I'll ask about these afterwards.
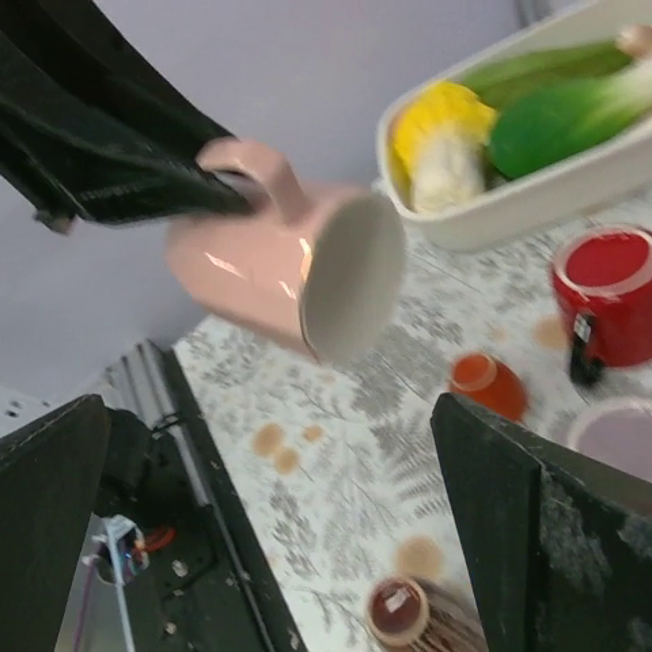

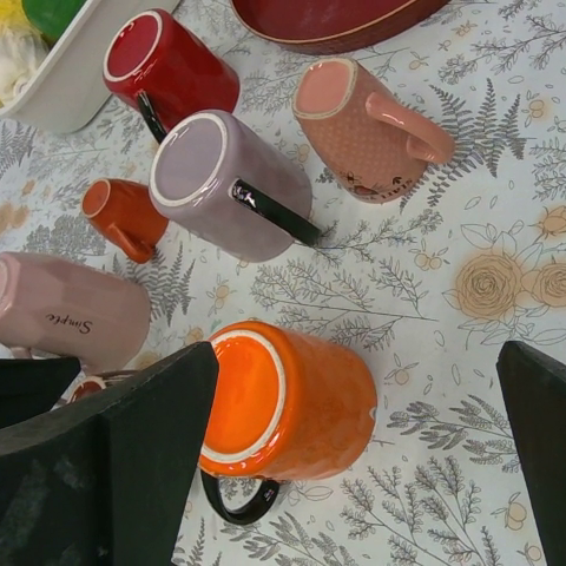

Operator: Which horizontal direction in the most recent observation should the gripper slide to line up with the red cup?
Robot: Left.
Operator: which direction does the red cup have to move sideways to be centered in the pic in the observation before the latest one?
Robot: Left.
